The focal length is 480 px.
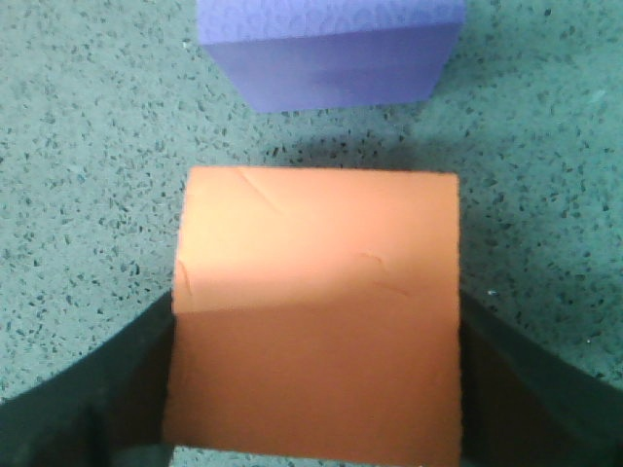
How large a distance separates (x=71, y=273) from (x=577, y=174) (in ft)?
0.56

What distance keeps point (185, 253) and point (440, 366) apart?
0.06 metres

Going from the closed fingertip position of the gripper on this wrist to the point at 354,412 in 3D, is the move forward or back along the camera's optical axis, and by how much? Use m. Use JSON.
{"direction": "back", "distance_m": 0.024}

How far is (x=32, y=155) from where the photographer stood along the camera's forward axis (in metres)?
0.18

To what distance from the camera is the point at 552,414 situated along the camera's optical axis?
63 millimetres

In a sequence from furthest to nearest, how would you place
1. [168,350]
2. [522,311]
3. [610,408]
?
[522,311] → [168,350] → [610,408]

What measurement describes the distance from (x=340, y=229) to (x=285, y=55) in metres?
0.04

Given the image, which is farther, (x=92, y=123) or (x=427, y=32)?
(x=92, y=123)

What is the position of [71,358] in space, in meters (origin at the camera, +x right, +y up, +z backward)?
(-0.084, -0.050, -0.169)

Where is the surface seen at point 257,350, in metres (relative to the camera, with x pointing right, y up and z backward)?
(-0.011, -0.027, -0.096)

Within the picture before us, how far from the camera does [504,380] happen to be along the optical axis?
76 mm

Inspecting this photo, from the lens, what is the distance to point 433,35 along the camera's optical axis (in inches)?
4.16

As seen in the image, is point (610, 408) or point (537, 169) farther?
point (537, 169)

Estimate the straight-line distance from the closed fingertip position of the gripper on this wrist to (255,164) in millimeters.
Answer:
72

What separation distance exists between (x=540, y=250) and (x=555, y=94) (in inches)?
1.94

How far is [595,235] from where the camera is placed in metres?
0.15

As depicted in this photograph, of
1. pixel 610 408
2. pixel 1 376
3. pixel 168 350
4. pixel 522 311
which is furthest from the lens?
pixel 1 376

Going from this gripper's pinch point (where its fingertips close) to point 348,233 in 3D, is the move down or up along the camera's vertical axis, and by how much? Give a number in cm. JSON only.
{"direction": "up", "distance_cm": 2.9}

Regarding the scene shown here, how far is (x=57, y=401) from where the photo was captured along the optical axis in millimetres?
67

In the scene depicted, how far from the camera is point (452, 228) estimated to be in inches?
3.87

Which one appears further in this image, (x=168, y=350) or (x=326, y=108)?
(x=326, y=108)

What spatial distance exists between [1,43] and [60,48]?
2.5cm

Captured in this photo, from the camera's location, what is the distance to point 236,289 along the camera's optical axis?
99mm

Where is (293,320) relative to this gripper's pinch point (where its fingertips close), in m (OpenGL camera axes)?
(-0.003, 0.012, 0.020)

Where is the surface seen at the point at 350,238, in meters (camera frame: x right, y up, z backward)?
(0.008, -0.005, -0.099)

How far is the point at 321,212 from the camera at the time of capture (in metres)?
0.10

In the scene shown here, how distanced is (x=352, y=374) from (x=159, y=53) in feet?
0.44
